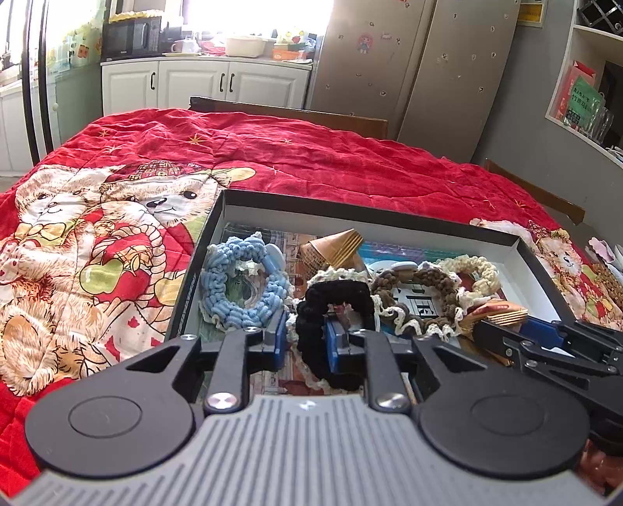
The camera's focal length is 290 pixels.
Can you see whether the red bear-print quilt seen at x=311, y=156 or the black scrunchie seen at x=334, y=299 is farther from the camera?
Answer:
red bear-print quilt
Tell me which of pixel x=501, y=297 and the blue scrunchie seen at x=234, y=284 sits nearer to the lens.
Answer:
blue scrunchie seen at x=234, y=284
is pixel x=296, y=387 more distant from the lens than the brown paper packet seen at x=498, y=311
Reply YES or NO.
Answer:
NO
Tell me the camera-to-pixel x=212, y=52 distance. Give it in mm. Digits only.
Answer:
1388
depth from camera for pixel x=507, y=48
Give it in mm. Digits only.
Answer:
928
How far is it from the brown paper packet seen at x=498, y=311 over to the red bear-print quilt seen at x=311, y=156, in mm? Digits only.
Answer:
304
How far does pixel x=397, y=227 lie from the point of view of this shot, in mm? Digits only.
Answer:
249
